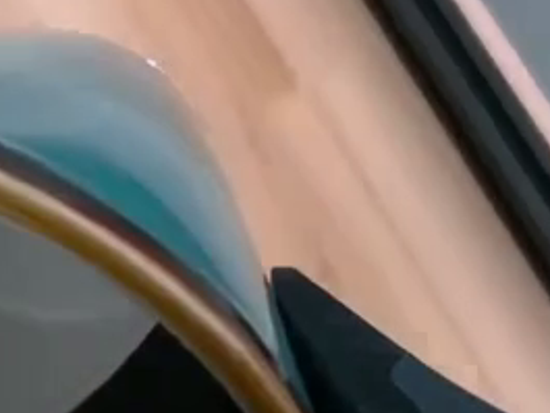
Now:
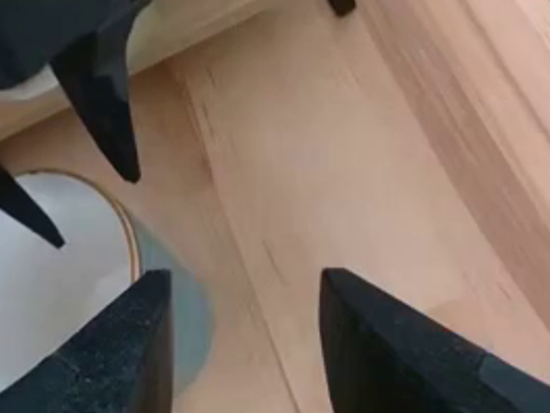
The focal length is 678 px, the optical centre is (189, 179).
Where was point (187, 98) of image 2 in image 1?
out of view
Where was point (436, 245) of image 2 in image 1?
out of view
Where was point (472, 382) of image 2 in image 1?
on the gripper
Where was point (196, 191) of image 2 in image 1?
out of view
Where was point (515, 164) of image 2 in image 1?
out of view
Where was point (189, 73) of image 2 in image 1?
out of view
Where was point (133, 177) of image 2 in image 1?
out of view
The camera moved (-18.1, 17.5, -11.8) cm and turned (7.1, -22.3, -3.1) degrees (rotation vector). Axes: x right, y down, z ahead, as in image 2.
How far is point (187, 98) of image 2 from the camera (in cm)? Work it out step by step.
In image 1: out of view, so can't triangulate
Depth ≈ 39.9 cm
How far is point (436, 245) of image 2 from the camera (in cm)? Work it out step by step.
In image 1: out of view, so can't triangulate
Depth ≈ 32.5 cm
